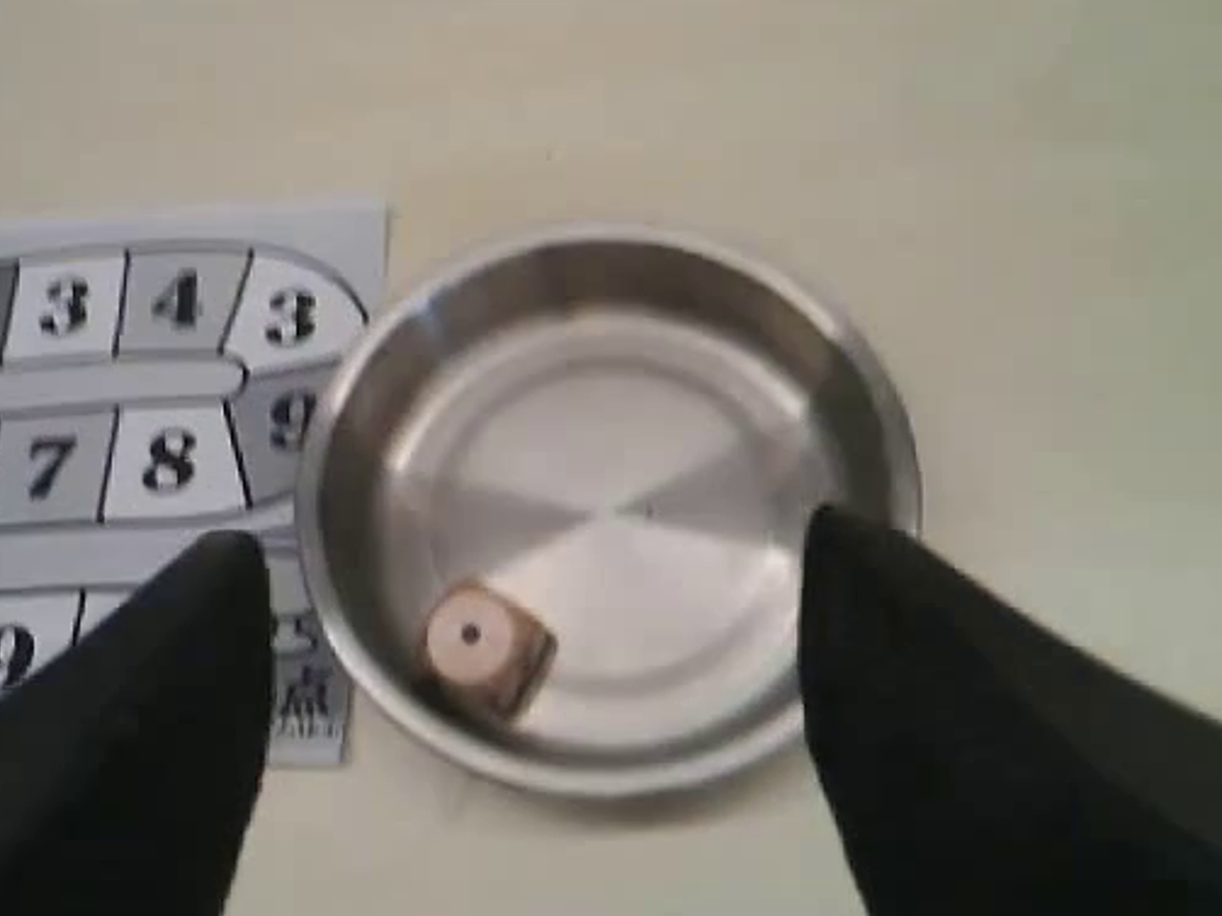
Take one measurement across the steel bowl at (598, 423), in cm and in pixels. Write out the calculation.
Actual size ≈ 17.2 cm
Opposite edges: (447, 757), (740, 255)
Size in pixels = sqrt((740 - 447)^2 + (757 - 255)^2) = 581 px
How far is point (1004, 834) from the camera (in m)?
0.077
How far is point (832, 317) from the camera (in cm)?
35.8
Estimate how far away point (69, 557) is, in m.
0.408
